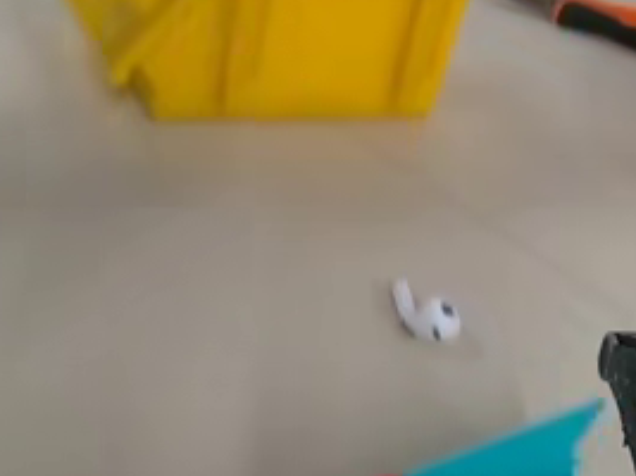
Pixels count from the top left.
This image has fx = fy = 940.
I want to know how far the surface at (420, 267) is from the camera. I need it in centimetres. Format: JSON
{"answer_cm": 37.5}

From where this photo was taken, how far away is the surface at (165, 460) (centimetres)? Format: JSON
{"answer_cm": 25.6}

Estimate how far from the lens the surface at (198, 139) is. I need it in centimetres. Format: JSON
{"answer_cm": 42.5}

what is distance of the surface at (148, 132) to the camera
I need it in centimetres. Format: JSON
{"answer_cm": 42.3}

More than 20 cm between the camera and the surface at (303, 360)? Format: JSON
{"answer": true}

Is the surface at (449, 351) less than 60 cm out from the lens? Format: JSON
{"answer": true}

